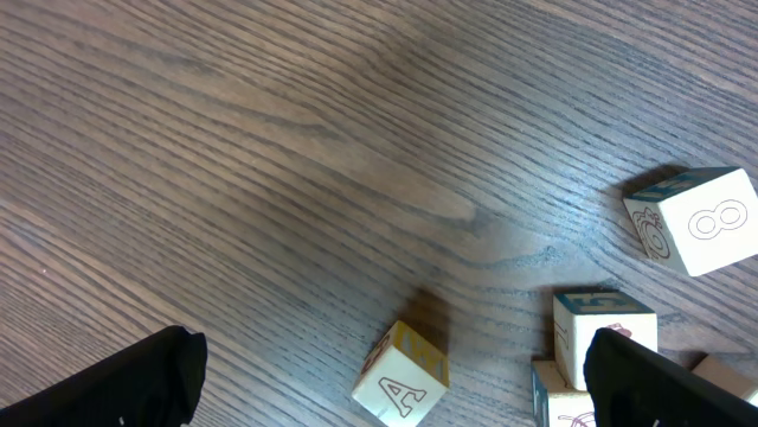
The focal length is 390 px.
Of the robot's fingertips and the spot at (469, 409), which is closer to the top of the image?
The robot's fingertips

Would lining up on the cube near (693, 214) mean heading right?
Yes

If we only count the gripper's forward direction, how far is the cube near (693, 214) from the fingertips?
About 52 mm

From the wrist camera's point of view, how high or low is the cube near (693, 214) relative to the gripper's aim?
Up 12 mm

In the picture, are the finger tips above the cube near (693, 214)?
No

